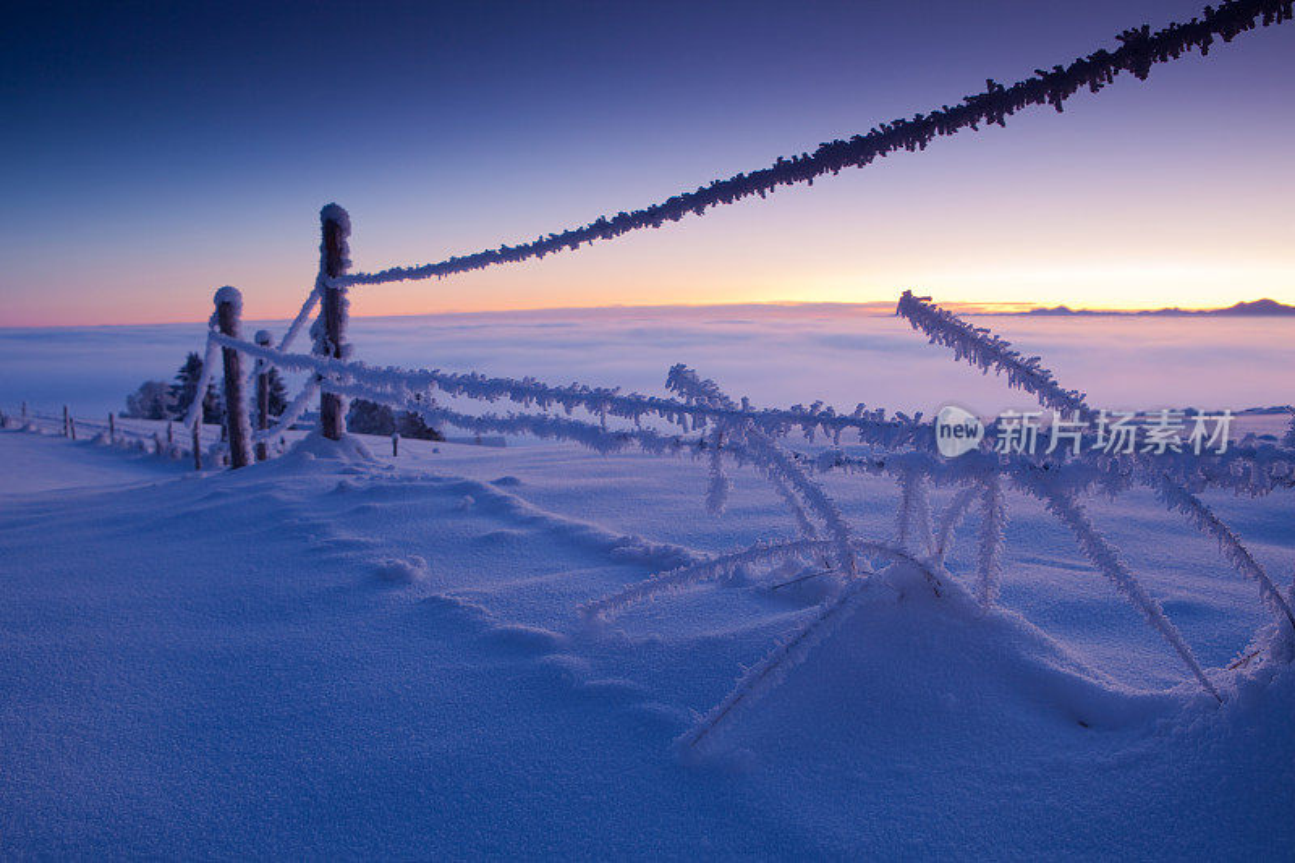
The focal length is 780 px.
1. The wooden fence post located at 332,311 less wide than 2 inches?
no
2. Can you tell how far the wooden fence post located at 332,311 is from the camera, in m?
3.986 meters
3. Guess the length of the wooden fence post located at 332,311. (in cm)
120.0 centimeters
